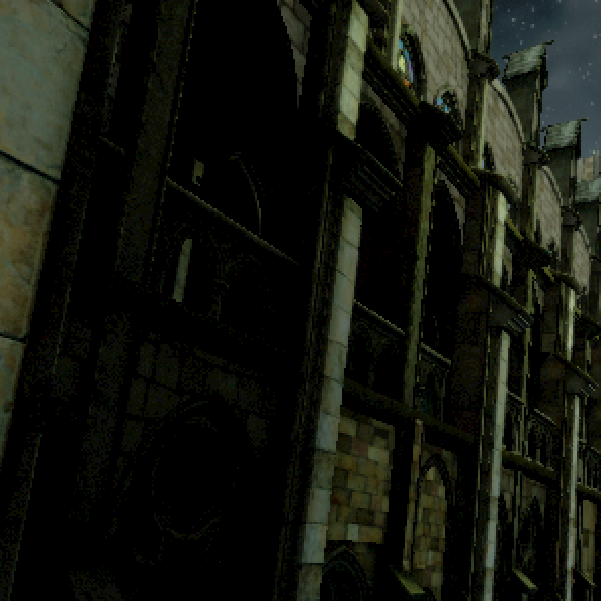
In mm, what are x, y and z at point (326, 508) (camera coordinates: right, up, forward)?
(309, -2571, 7630)

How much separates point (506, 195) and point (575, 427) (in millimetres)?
7102

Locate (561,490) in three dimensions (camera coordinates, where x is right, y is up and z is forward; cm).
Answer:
(672, -505, 1679)

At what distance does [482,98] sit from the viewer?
22.7 m

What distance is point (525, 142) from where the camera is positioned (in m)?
27.6

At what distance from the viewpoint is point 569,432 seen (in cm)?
1735

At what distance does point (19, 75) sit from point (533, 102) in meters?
28.7

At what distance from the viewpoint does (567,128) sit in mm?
33915

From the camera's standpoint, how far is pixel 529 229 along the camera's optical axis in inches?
1048

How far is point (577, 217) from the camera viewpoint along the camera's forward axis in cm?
3182

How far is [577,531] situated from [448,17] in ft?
53.1

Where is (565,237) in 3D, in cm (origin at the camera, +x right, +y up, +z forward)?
(1225, 260, 3192)

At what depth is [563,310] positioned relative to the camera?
1860 centimetres

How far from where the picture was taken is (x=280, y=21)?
9031mm

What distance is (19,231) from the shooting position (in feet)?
6.66

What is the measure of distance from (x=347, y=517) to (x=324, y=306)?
10.1 ft

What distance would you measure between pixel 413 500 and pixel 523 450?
6.26 meters
